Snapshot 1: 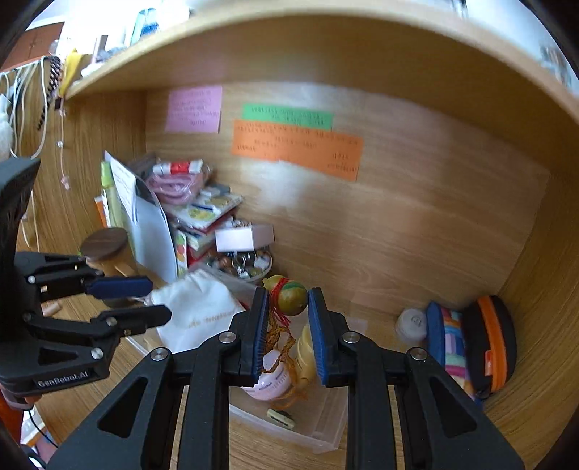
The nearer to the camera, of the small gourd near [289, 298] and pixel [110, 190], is the small gourd near [289, 298].
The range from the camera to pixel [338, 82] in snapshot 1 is 217 mm.
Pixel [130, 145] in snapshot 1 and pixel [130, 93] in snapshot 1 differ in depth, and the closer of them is pixel [130, 93] in snapshot 1.
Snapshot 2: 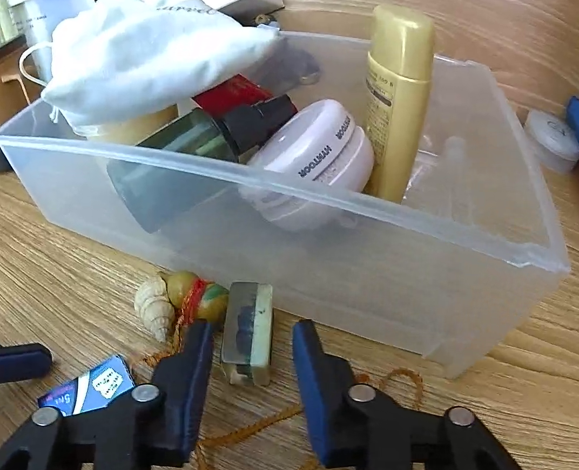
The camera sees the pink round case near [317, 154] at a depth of 124 mm.
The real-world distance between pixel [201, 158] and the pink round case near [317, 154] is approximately 50 mm.
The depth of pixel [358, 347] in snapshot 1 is 75 mm.
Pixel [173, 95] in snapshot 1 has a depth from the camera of 333 mm.
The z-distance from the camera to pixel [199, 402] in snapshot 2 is 76 mm.
